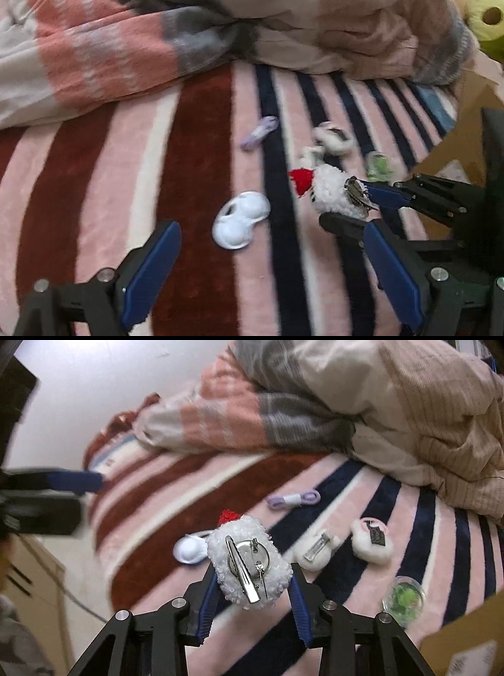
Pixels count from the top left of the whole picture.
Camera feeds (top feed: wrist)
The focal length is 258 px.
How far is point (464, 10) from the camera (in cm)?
65.3
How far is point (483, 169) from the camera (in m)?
0.201
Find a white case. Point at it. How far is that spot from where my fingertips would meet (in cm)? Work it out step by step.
Where the fingertips would meet: pixel (272, 217), depth ≈ 13.1 cm
White case: pixel (241, 220), depth ≈ 22.1 cm
Ahead = object depth - fingertip depth = 22.1 - 13.1 = 9.0 cm
Right of the fingertips ≈ -2.8 cm
Down from the fingertips ≈ 2.7 cm
Distance = sqrt(ahead^2 + right^2 + down^2) = sqrt(9.0^2 + (-2.8)^2 + 2.7^2) = 9.8 cm
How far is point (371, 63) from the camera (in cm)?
43.6
